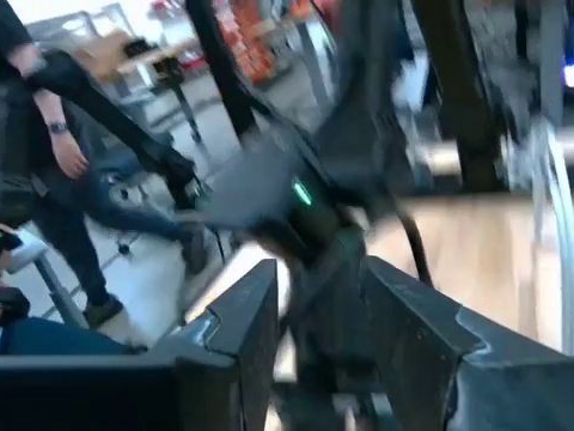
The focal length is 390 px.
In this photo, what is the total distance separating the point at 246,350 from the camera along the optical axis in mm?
63

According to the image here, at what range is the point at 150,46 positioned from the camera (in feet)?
9.357

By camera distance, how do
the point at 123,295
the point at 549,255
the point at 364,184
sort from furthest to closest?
the point at 123,295
the point at 549,255
the point at 364,184

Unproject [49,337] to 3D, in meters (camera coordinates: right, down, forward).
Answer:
(-0.504, 0.258, 0.801)

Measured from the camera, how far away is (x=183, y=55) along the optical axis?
3106mm

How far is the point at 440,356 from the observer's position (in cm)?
6.3

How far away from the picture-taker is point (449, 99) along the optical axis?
48.2cm

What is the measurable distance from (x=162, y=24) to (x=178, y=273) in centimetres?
210.6

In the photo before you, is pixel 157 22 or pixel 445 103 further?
pixel 157 22

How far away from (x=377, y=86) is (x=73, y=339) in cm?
85.6

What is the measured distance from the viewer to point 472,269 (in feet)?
1.523

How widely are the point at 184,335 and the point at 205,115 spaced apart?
3.672 m

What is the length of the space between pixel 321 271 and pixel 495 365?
17.5 cm

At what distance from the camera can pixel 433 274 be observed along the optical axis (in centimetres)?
47.9

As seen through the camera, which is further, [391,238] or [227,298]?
[391,238]

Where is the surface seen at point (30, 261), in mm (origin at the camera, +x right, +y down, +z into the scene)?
(-583, 105, 855)

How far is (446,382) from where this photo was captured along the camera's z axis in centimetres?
6.2

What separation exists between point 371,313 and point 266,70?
4.550 meters

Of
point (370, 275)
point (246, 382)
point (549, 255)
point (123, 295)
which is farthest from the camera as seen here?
point (123, 295)

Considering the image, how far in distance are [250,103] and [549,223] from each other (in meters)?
0.473

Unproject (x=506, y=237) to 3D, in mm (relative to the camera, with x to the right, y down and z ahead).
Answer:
(279, 28, 494)

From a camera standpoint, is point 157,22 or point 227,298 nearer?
point 227,298

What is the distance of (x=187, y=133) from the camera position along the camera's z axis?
342.7 cm
